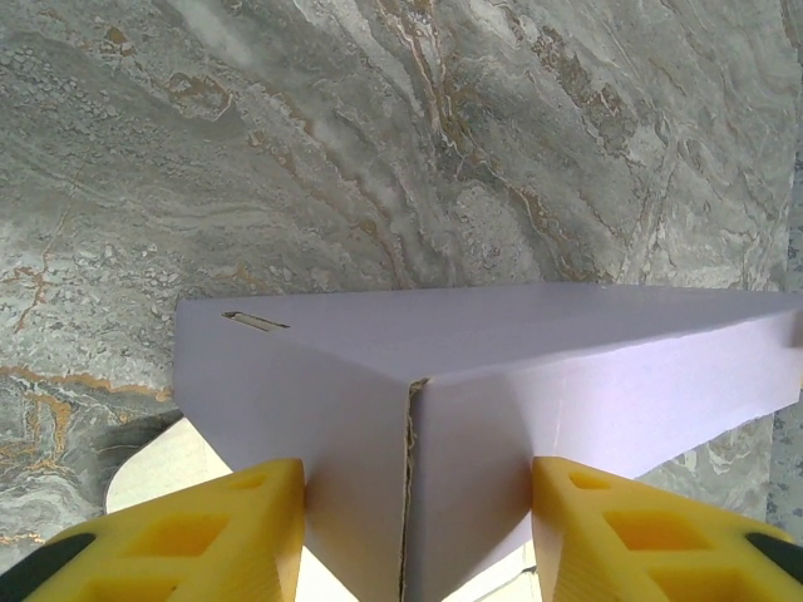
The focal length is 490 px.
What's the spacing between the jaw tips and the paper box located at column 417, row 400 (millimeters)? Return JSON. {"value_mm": 30}
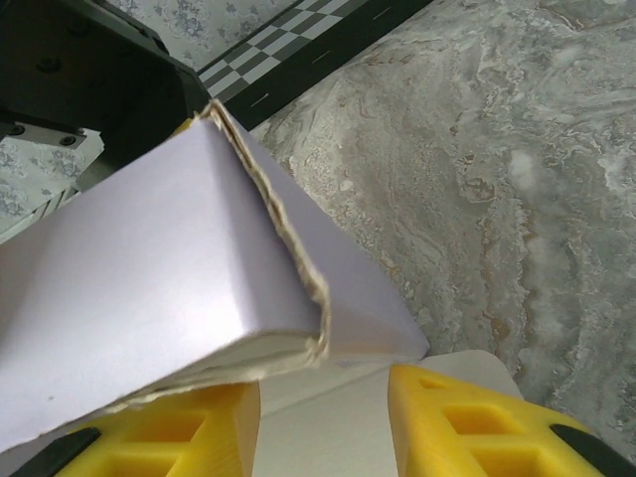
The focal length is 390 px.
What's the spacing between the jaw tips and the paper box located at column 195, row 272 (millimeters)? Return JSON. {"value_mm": 50}
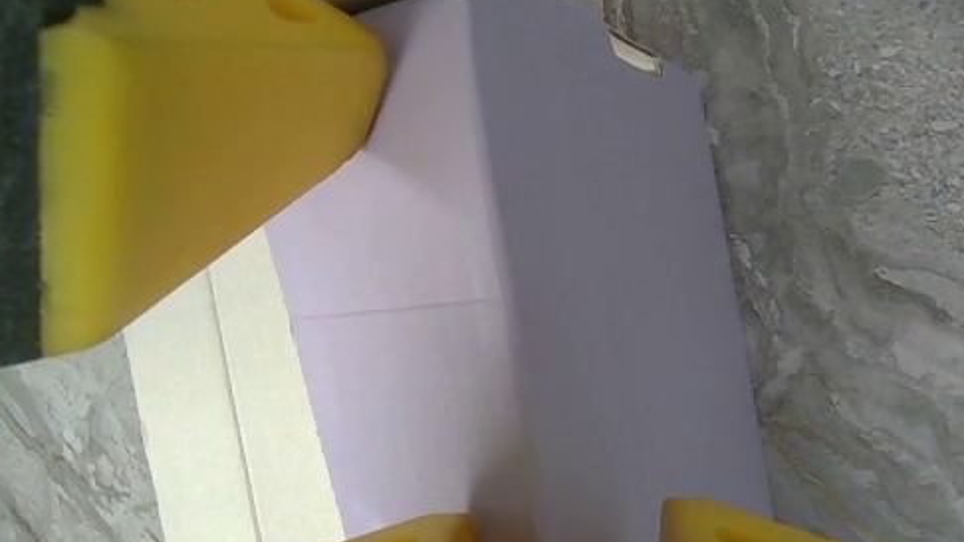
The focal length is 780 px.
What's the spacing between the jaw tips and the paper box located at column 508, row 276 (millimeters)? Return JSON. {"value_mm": 34}
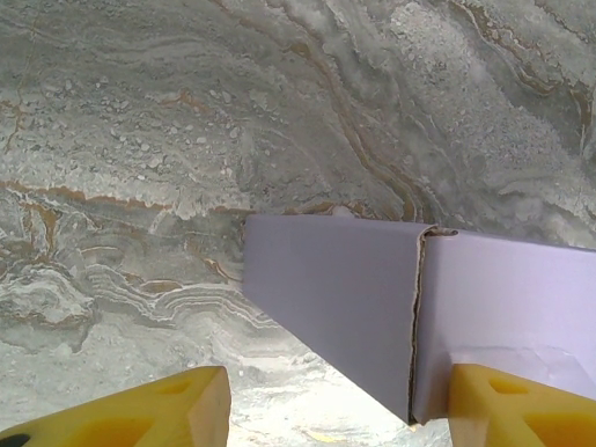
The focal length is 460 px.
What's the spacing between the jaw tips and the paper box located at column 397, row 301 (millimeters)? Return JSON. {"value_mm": 22}
